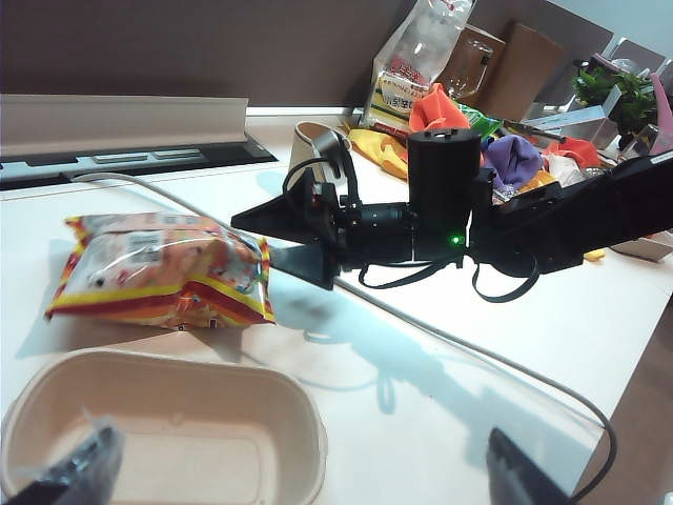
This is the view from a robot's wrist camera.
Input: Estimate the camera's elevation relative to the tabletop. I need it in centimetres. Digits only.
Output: 33.3
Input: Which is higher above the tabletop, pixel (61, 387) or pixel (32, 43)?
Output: pixel (32, 43)
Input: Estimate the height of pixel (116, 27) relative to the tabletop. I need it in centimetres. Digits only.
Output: 12.9
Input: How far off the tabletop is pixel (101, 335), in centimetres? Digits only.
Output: 0.0
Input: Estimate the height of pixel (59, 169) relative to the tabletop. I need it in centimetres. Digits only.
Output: 0.0
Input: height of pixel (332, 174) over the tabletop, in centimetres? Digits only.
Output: 13.0
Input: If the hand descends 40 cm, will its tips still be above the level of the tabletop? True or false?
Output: False.
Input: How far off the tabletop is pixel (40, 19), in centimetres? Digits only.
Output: 12.9
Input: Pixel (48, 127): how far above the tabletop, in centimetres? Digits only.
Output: 1.9
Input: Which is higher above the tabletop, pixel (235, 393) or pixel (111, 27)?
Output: pixel (111, 27)
